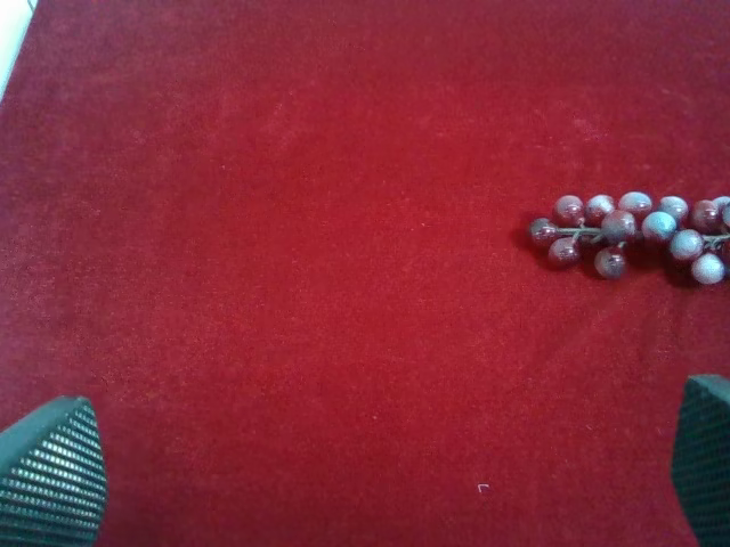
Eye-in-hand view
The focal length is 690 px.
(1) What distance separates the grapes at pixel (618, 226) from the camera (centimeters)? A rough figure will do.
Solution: 40 cm
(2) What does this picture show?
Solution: A cluster of shiny, round, grape-like berries rests on a red fabric surface, with two dark, ridged gripper fingers at the lower corners.
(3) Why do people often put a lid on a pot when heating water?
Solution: A lid keeps the heat in, so the water boils faster.
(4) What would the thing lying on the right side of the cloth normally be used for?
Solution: Probably decoration
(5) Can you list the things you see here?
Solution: Cluster of round berries or grapes, red cloth, two dark gripper fingers
